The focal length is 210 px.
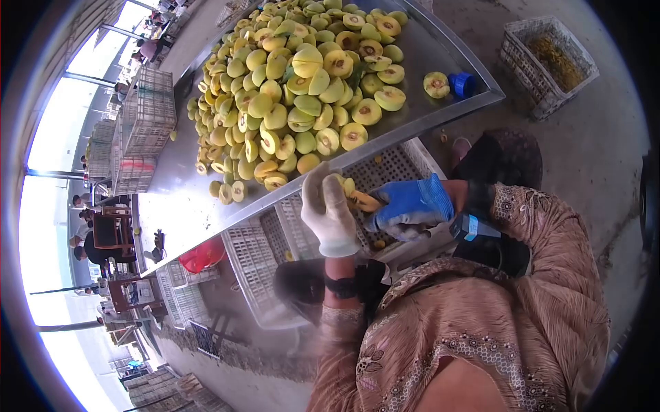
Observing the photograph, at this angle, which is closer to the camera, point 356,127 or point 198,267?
point 356,127

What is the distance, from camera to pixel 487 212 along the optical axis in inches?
8.81

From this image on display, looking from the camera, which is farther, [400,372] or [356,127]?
[356,127]

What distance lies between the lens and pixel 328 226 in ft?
0.904

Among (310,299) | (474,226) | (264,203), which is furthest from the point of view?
(264,203)

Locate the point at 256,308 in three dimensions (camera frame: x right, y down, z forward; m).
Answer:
(-0.317, 0.425, 0.736)

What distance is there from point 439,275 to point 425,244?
41.8cm

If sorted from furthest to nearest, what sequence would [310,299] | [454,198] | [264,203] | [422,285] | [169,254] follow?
1. [169,254]
2. [264,203]
3. [310,299]
4. [422,285]
5. [454,198]

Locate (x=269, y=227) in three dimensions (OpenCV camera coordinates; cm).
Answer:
(-32.7, 12.2, 101.6)

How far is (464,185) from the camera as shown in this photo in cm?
23.7

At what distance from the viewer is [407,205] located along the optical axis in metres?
0.252

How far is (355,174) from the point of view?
85.1 centimetres

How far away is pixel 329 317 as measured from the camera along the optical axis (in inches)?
12.44

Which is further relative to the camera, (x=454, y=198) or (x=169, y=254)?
(x=169, y=254)

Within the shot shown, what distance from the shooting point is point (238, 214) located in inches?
21.00

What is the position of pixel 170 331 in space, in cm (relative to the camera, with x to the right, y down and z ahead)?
(-186.2, 145.1, 150.1)

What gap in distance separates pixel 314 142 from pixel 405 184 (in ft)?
0.861

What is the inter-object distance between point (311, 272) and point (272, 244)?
61.4 centimetres

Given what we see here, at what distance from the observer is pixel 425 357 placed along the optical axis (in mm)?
181

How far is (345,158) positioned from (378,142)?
0.232 ft

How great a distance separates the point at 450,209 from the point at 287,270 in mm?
364

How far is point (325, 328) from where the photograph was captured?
1.044 ft

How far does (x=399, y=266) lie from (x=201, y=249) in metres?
0.885
